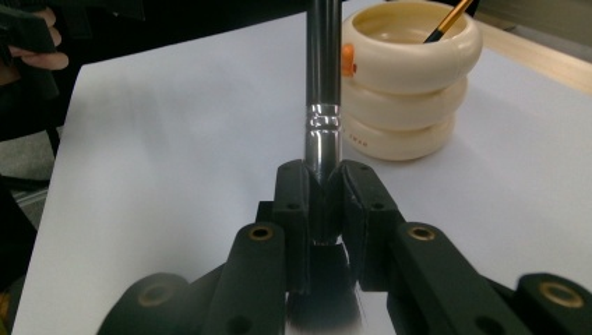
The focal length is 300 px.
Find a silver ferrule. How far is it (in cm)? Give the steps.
Pixel: (323, 120)
Edges: (322, 103), (322, 186)
Size in pixels = 186 − 103 = 83 px
Physical size ≈ 2.3 cm
Depth = focal length × physical size ÷ size in pixels = 300 × 2.3 ÷ 83 = 8.3 cm
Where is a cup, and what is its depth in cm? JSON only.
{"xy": [404, 73], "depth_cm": 19.1}
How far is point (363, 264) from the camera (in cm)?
7.7
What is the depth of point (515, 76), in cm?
32.4
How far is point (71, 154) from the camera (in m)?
0.31
